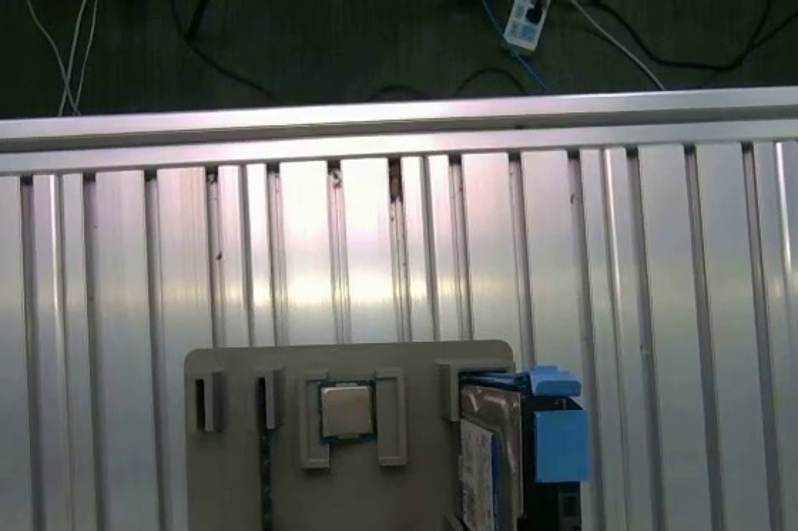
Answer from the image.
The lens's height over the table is 36 centimetres.
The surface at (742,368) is 0 centimetres above the table.
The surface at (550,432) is 16 centimetres above the table.
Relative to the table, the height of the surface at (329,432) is 2 centimetres.
